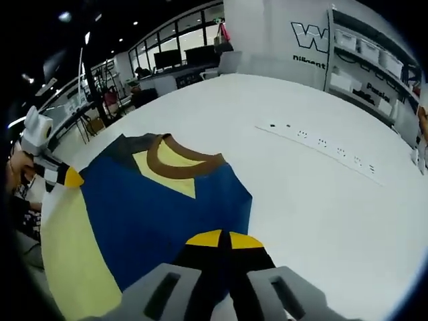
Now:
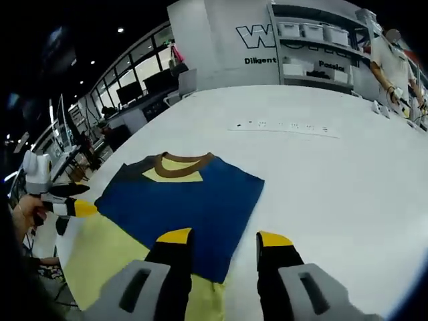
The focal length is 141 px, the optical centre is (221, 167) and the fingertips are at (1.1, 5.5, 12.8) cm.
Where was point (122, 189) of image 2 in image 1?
[106, 166]
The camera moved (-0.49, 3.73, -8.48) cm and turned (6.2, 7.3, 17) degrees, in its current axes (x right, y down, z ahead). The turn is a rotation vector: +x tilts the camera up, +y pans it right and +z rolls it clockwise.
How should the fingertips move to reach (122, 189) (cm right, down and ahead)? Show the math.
In image 1: (106, 166)
Lens distortion: too large to triangulate
Depth by eye ≈ 25.3 cm
Right of the camera ≈ -22.1 cm
Down from the camera ≈ 4.9 cm
From the fingertips = (right, down, depth) − fingertips = (-22.1, 4.9, 25.3) − (1.1, 5.5, 12.8) = (-23.2, -0.6, 12.5) cm
If I closed now, would that point be between the fingertips? no
